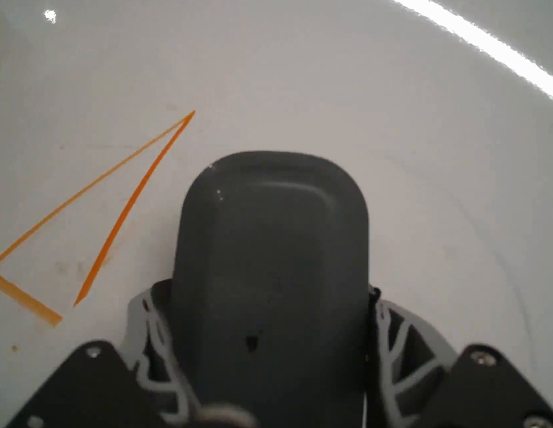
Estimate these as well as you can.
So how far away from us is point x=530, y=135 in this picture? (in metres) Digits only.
0.113
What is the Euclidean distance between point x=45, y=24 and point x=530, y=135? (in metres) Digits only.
0.205
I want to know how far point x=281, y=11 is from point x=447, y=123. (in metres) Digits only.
0.077
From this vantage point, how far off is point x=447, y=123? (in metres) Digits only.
0.113
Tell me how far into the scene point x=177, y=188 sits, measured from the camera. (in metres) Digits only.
0.110
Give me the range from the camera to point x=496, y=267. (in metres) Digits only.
0.106
